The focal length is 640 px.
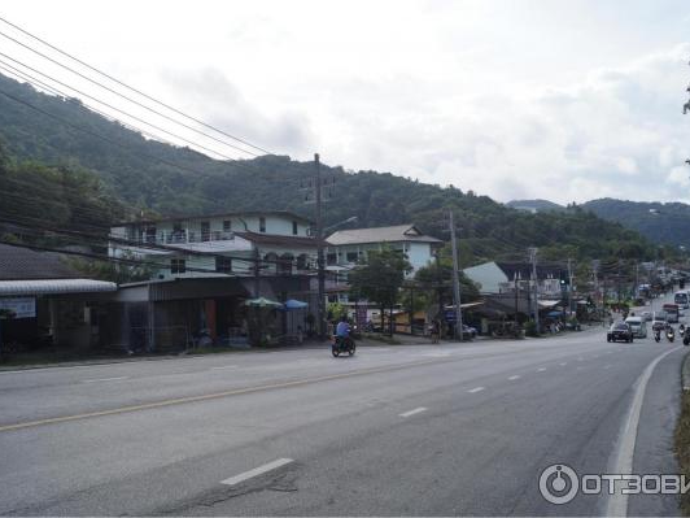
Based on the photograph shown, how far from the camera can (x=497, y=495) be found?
685cm

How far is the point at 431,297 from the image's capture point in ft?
215

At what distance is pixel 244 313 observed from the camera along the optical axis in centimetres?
4030

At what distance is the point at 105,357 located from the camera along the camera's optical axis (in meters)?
27.6

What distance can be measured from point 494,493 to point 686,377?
17.8 m

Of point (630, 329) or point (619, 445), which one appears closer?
point (619, 445)

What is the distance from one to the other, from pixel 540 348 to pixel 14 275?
2869 cm

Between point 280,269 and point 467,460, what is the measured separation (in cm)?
4235

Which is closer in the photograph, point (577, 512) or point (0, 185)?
point (577, 512)

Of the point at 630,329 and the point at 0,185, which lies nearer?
the point at 0,185

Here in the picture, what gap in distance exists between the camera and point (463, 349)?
118 ft

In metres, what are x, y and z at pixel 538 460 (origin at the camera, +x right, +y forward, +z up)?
(2.54, 8.47, -2.64)

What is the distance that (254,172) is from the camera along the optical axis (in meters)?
50.5

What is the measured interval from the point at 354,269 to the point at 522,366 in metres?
27.7

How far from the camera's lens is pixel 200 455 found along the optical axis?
788 centimetres

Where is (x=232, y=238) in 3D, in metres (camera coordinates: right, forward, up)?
(-9.03, 51.86, 1.67)

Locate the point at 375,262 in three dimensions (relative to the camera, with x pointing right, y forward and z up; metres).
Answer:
(2.31, 48.79, -0.29)

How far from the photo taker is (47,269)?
107 feet

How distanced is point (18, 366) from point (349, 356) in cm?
1259

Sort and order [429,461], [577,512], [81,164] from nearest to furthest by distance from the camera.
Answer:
[577,512] → [429,461] → [81,164]

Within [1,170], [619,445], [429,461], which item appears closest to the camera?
[429,461]

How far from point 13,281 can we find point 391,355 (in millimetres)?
17561

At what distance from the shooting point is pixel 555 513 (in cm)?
645
